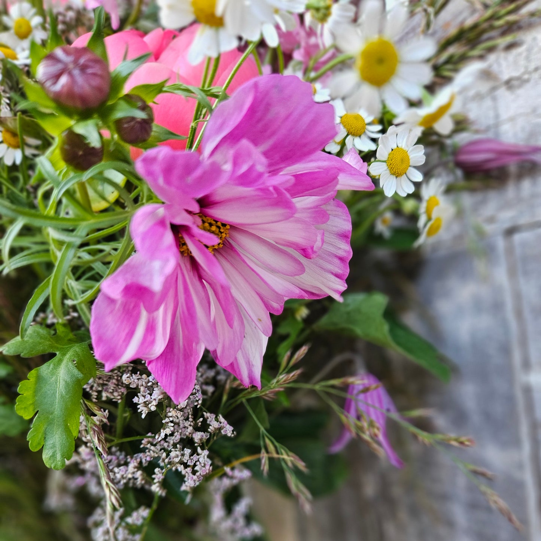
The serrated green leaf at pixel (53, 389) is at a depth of 17.2 centimeters.
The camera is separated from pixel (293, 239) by 15.8 centimeters.
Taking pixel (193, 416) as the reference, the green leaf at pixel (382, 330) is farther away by 3.7 centimeters.
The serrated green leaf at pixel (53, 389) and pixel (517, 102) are 19.1 centimeters apart.
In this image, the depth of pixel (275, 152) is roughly 15.7 centimeters.
